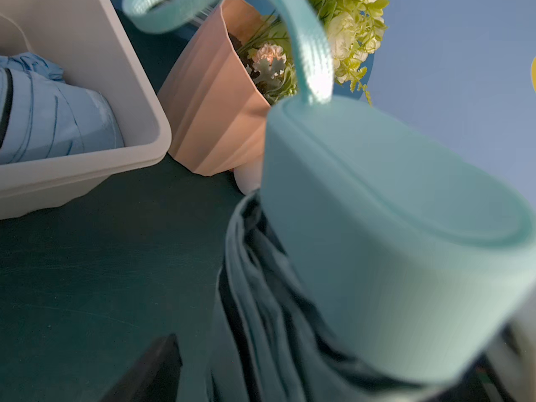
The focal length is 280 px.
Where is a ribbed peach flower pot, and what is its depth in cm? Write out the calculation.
Location: (216, 108)
Opposite edges: (206, 19), (220, 171)
Span in pixels = sqrt((220 - 206)^2 + (171 - 19)^2) = 153 px
Actual span ≈ 19.4 cm
Distance from the camera = focal length * actual span / span in pixels = 280 * 19.4 / 153 = 35.5 cm
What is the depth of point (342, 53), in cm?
33.6
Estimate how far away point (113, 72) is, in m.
0.223
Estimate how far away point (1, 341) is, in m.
0.209
